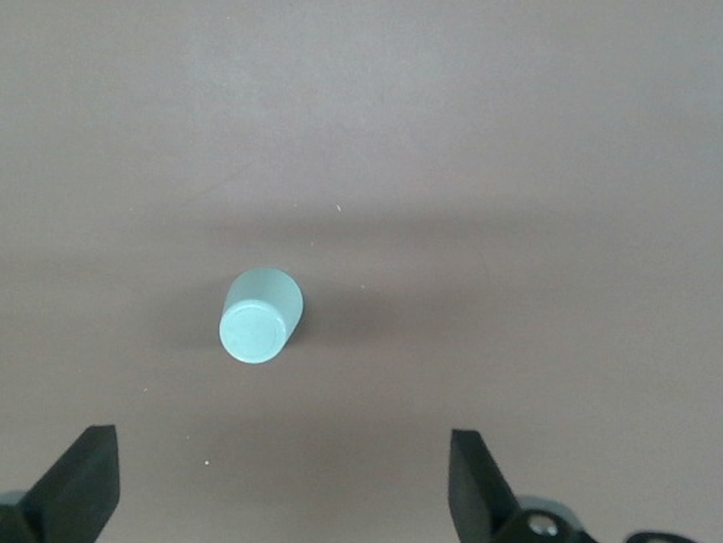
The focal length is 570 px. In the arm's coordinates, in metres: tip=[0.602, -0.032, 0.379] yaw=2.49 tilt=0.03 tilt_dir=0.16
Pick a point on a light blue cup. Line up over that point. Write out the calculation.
Light blue cup: pixel (262, 309)
Going straight down, the gripper lands at: (320, 244)
Error right in the picture ≈ -0.047 m
Error up in the picture ≈ -0.041 m
Picture right, in the arm's axes = (cos(yaw), sin(yaw)) = (cos(2.49), sin(2.49)) = (-0.795, 0.606)
Picture up, in the arm's axes = (-sin(yaw), cos(yaw)) = (-0.606, -0.795)
Move = error right · picture right + error up · picture up = -0.047 · (-0.795, 0.606) + (-0.041) · (-0.606, -0.795) = (0.062, 0.004) m
New position = tip + move = (0.602, -0.032) + (0.062, 0.004) = (0.664, -0.028) m
Length of the move = √(0.062² + 0.004²) = 0.062 m
Lined up already (within 0.02 m)? 0.062 ≥ 0.02, so no
